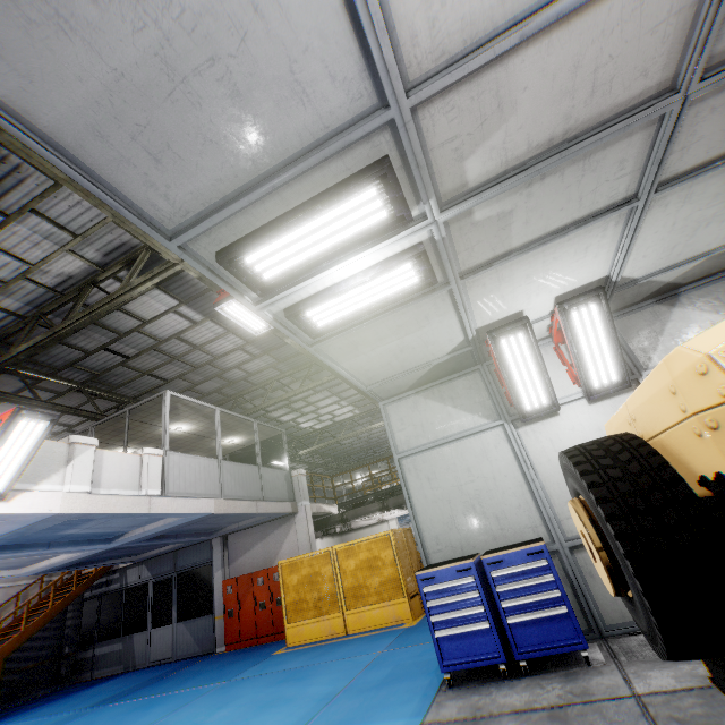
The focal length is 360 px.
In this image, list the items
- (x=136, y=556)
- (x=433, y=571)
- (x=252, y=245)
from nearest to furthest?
(x=252, y=245) → (x=433, y=571) → (x=136, y=556)

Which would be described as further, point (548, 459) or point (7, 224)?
point (7, 224)

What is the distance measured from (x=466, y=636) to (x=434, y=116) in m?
5.44

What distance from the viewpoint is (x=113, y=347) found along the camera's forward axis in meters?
11.4

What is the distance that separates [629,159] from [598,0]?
1.50 meters

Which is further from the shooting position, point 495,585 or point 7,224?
point 7,224

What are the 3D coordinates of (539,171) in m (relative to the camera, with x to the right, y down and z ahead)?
(1.49, -1.60, 3.04)

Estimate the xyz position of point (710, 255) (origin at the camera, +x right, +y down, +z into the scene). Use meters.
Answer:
(4.74, -1.46, 4.93)

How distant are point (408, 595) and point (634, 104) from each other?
1095 centimetres

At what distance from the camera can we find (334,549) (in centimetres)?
1102

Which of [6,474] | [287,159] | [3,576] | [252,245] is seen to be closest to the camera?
[287,159]

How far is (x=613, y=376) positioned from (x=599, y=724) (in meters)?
4.01

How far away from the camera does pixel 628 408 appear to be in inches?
83.4

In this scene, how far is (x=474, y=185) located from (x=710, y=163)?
2486mm

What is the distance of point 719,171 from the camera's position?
3625 millimetres

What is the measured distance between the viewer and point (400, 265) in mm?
3682

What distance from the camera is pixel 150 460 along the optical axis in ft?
29.7

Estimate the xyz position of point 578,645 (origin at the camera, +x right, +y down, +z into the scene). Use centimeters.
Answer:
(237, 310, 397)

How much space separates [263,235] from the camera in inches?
113

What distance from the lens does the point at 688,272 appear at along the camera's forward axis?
5324 mm

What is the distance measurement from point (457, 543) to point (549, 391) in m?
2.74

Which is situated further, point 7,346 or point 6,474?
point 7,346

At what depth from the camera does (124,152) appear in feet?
7.36
